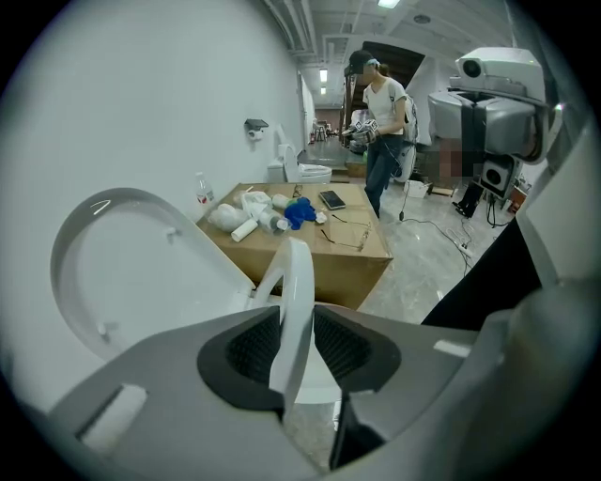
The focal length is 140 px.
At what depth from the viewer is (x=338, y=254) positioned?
40.4 cm

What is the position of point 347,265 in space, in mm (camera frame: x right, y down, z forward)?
(155, 85, 419)

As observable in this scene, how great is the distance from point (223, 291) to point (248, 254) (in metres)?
0.152

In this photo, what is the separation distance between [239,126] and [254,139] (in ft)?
0.567

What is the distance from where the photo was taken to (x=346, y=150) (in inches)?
131.30

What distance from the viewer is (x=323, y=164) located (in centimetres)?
249.4

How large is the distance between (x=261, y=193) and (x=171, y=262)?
0.489 m

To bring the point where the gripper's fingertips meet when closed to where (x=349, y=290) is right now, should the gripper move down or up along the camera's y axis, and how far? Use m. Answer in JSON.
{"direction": "down", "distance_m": 0.152}

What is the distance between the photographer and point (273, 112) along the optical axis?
1271mm

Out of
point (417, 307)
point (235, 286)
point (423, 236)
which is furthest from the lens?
point (423, 236)

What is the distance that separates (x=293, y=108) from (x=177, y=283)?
3.016m

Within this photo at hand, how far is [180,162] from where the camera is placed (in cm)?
45.6

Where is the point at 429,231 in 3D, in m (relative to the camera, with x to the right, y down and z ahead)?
(1.547, -0.074, 1.305)

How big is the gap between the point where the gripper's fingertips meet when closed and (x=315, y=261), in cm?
33.0

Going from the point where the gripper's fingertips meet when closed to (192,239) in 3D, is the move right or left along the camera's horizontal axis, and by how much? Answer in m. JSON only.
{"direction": "left", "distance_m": 0.288}

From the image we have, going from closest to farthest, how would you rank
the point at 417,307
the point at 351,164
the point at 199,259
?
1. the point at 199,259
2. the point at 417,307
3. the point at 351,164

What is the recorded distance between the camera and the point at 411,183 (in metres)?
1.814

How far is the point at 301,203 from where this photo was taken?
0.547 meters

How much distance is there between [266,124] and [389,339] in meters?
1.440

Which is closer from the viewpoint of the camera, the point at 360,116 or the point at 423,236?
the point at 423,236

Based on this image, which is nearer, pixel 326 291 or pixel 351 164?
pixel 326 291

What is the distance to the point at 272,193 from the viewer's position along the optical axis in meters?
0.754

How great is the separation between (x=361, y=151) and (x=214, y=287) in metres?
3.610

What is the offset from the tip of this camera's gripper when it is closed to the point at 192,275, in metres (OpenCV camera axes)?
(-0.289, 0.047, 0.208)

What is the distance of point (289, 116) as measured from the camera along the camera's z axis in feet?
6.108

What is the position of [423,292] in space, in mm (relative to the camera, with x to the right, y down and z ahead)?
(968, 421, 832)

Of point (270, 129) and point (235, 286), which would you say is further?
point (270, 129)
